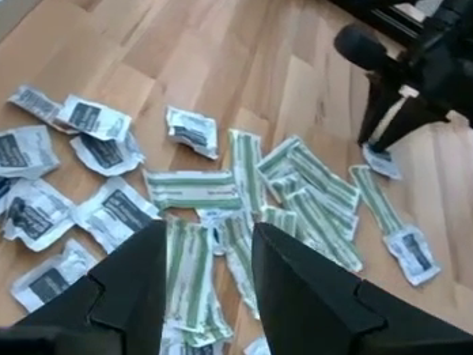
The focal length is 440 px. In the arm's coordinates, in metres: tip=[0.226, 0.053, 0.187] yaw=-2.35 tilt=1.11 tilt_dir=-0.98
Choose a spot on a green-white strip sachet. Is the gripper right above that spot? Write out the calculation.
Green-white strip sachet: pixel (195, 189)
Spot straight below the gripper: below the picture
Gap right in the picture ≈ 0.073 m
Gap up in the picture ≈ 0.173 m
Picture right, in the arm's axes = (cos(yaw), sin(yaw)) = (cos(-2.35), sin(-2.35)) = (-0.703, -0.711)
Picture up, in the arm's axes = (-sin(yaw), cos(yaw)) = (0.711, -0.703)
Move = gap right × picture right + gap up × picture up = 0.073 × (-0.703, -0.711) + 0.173 × (0.711, -0.703) = (0.072, -0.174) m
Goal = tip + move = (0.226, 0.053) + (0.072, -0.174) = (0.298, -0.121) m
Distance to move = √(0.072² + (-0.174)²) = 0.188 m
Lined up (within 0.02 m)? 0.188 ≥ 0.02, so no
